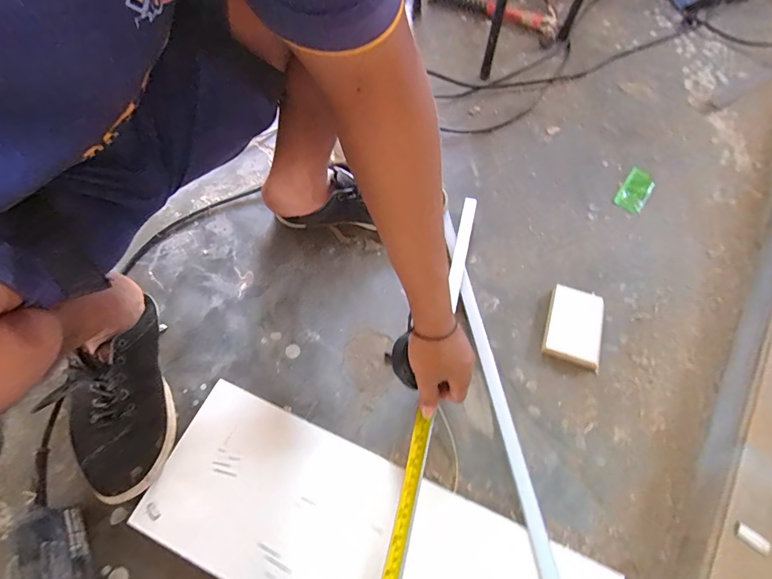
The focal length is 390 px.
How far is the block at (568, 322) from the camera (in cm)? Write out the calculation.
Edge pixels: (582, 291), (568, 362)
Actual size ~ 10.1 cm
Size in pixels = sqrt((582 - 568)**2 + (362 - 291)**2) = 72 px
Depth = focal length * actual size / size in pixels = 390 * 10.1 / 72 = 54.7 cm
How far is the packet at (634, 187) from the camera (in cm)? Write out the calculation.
Edge pixels: (646, 170), (623, 209)
Actual size ~ 7.6 cm
Size in pixels = sqrt((646 - 623)**2 + (209 - 170)**2) = 45 px
Depth = focal length * actual size / size in pixels = 390 * 7.6 / 45 = 65.9 cm
